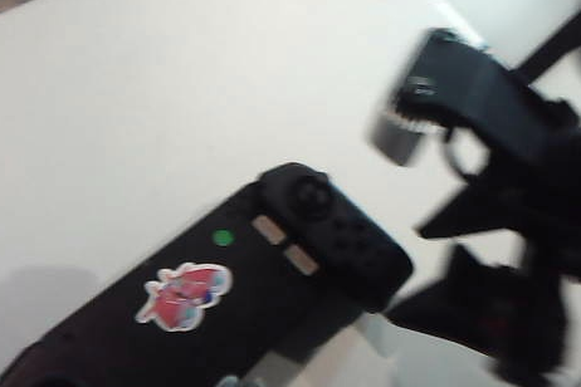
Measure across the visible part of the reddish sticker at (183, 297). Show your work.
Physical span ≈ 3.4 cm
Edges: (183, 264), (183, 331)
Apparent span = 331 − 264 = 67 px
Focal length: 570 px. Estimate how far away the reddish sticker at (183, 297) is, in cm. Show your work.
Distance from the camera = focal length × physical span ÷ apparent span = 570 × 3.4 ÷ 67 = 28.9 cm
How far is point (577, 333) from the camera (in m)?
0.411
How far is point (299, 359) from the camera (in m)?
0.327
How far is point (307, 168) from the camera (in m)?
0.340
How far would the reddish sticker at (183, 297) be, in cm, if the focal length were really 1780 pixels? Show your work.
Distance from the camera = focal length × physical span ÷ apparent span = 1780 × 3.4 ÷ 67 = 90.3 cm
